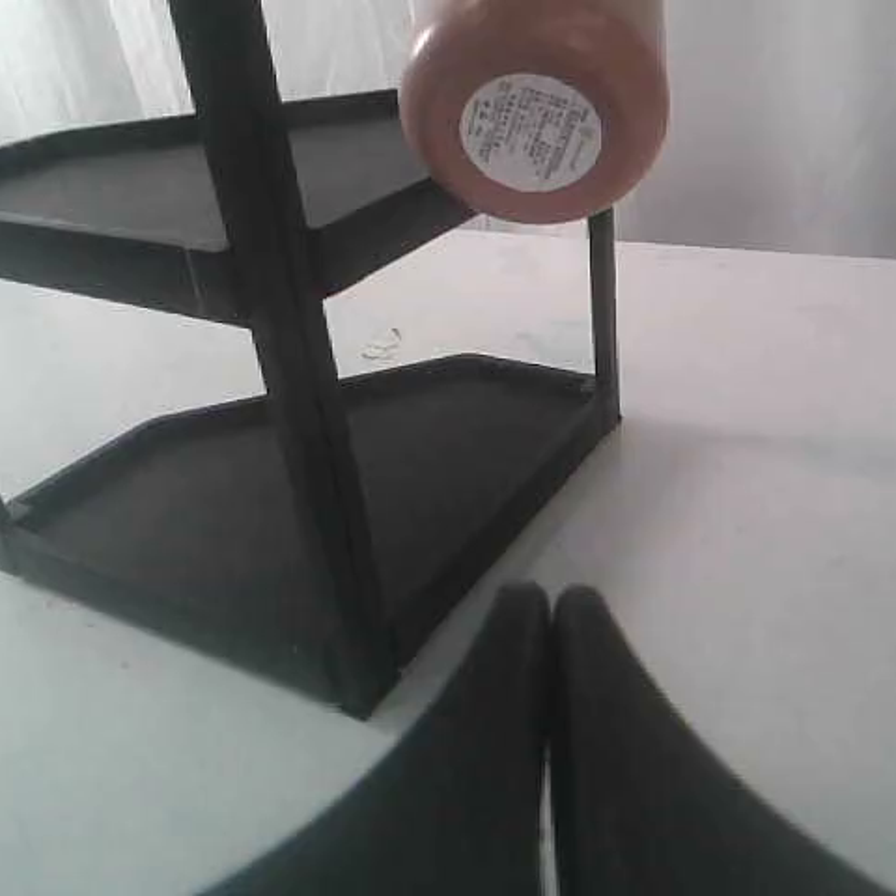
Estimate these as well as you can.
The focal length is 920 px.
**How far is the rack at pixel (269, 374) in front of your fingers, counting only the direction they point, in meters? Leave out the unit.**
0.166

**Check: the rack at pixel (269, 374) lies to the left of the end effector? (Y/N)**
Y.

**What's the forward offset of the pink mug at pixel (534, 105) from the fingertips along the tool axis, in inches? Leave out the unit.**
7.7

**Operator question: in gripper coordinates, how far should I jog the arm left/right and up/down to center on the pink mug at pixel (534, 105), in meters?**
left: 0.001; up: 0.061

